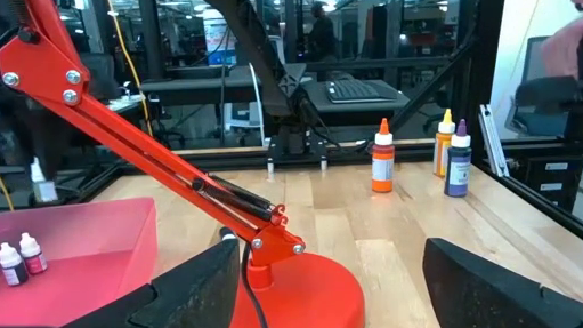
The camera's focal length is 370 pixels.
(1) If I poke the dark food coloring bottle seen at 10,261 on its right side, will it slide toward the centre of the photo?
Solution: no
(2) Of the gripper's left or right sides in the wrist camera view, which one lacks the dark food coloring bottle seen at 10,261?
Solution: right
